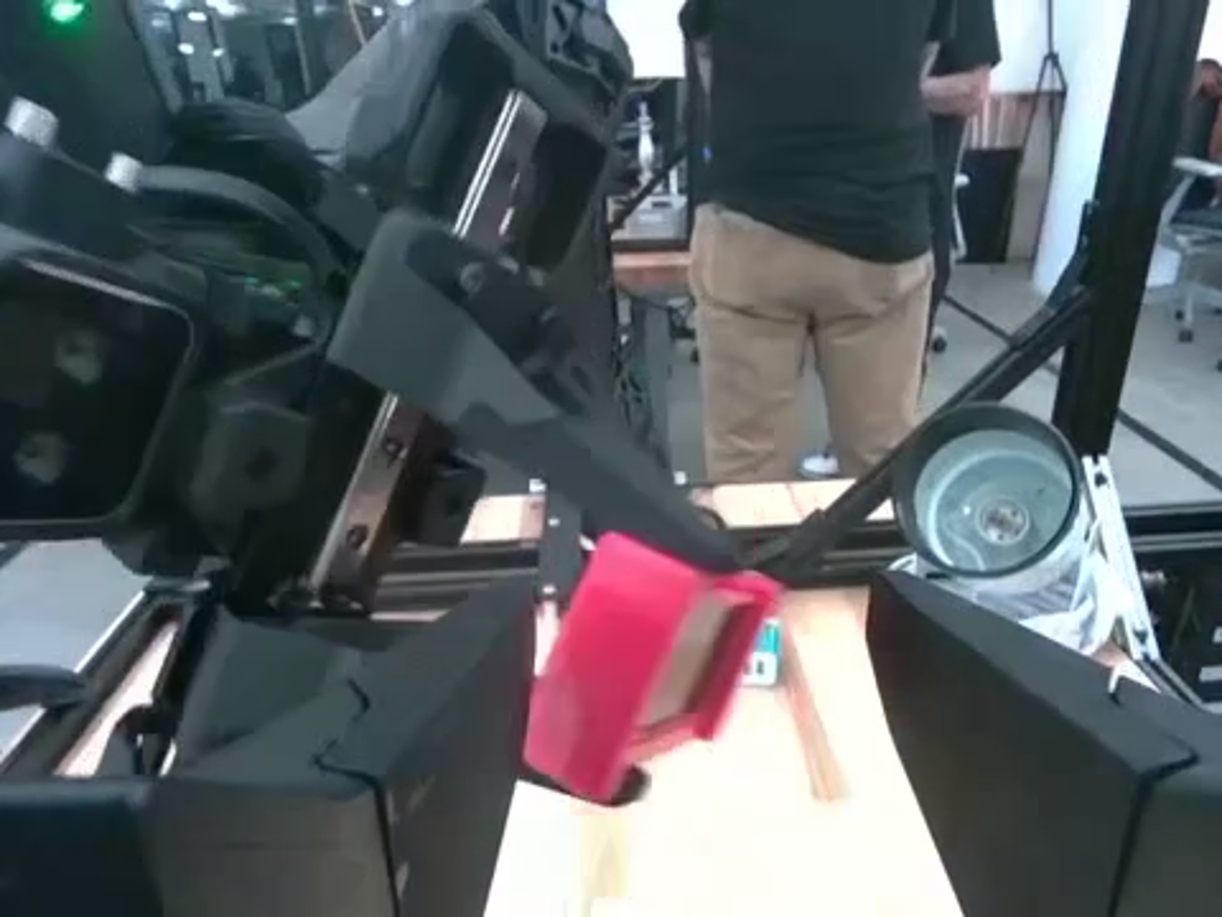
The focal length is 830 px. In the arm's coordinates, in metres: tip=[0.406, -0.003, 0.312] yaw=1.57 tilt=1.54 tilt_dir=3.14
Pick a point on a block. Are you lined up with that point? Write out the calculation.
Block: pixel (645, 663)
Going straight down, the gripper lands at: (712, 611)
Error right in the picture ≈ -0.009 m
Error up in the picture ≈ -0.003 m
Picture right, in the arm's axes = (cos(yaw), sin(yaw)) = (cos(1.57), sin(1.57)) = (0.001, 1.000)
Picture up, in the arm's axes = (-sin(yaw), cos(yaw)) = (-1.000, 0.001)
Move = error right * picture right + error up * picture up = -0.009 * (0.001, 1.000) + (-0.003) * (-1.000, 0.001) = (0.003, -0.009) m
New position = tip + move = (0.406, -0.003) + (0.003, -0.009) = (0.409, -0.012) m
Length of the move = sqrt(0.003^2 + (-0.009)^2) = 0.009 m
Lined up (within 0.02 m)? 0.009 < 0.02, so yes
